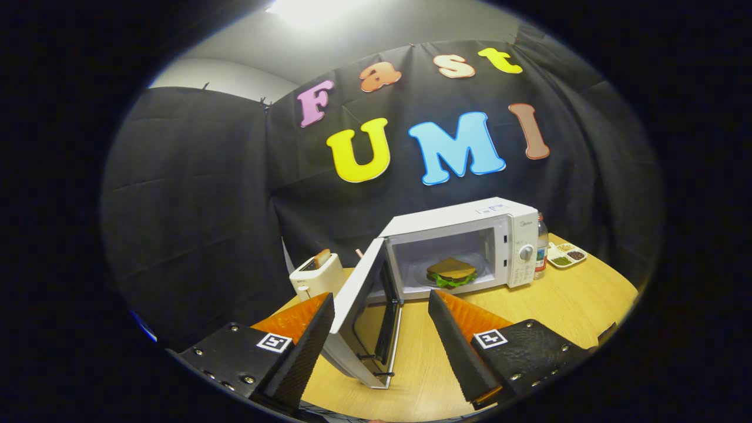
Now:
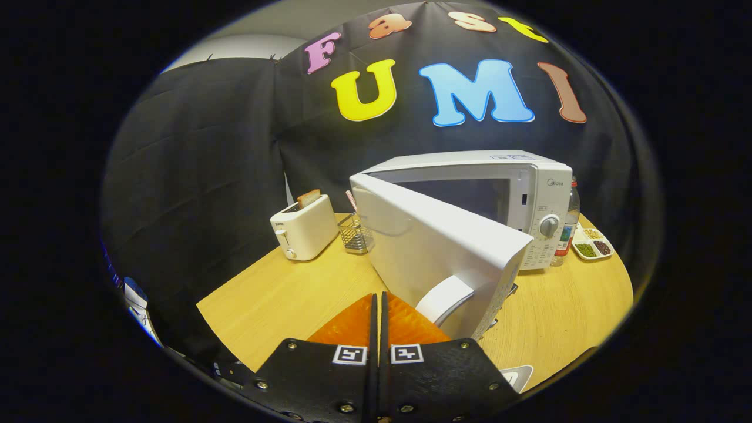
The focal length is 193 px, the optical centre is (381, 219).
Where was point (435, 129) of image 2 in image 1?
[424, 187]
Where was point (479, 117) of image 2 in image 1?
[461, 173]
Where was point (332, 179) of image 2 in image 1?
[331, 237]
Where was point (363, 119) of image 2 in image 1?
[360, 181]
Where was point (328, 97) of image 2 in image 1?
[323, 155]
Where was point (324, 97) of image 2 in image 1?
[319, 154]
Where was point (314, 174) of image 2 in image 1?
[311, 232]
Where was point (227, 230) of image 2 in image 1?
[229, 284]
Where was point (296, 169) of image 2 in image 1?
[292, 226]
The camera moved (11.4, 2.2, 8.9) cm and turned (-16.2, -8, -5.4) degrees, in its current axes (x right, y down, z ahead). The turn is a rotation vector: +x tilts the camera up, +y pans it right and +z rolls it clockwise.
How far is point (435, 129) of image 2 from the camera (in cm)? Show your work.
Same point in image 1: (424, 187)
Lens distortion: too large to triangulate
Estimated depth ≈ 57.9 cm
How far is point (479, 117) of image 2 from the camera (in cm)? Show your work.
Same point in image 1: (461, 173)
Lens distortion: too large to triangulate
Estimated depth ≈ 48.5 cm
